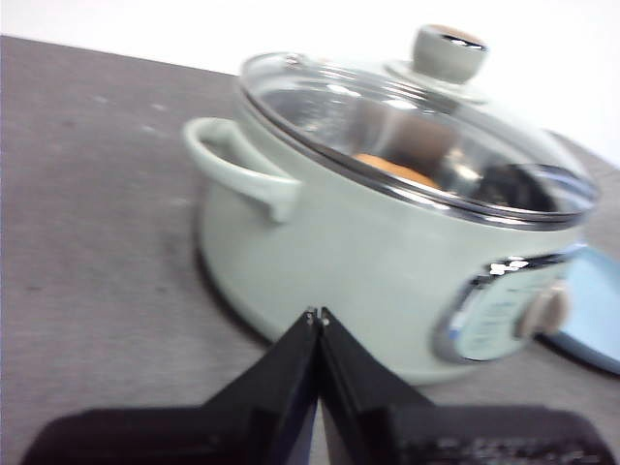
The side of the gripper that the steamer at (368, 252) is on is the right.
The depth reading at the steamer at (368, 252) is 8.4 in.
